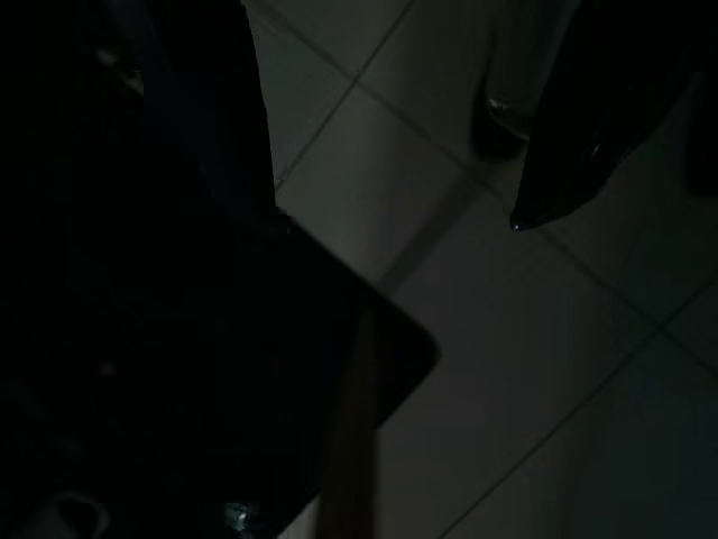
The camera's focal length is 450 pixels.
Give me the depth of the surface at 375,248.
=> approximately 696 mm
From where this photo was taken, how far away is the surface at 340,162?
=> approximately 682 mm
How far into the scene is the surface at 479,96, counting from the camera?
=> approximately 628 mm
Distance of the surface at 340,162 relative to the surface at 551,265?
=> approximately 353 mm
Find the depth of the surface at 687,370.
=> approximately 655 mm
